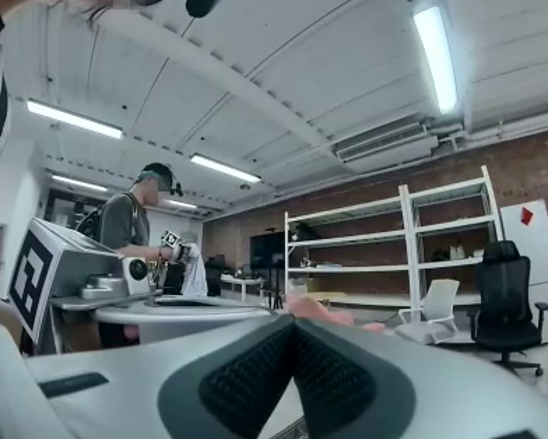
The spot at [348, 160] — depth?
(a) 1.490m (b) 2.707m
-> b
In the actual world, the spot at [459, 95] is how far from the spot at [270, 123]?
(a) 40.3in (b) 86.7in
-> b
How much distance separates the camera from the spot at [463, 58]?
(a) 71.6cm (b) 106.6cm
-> b
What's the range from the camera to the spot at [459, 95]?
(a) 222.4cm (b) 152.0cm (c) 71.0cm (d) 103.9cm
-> b
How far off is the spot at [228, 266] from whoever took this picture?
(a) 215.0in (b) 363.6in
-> a
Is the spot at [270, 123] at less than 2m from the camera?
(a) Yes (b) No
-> b
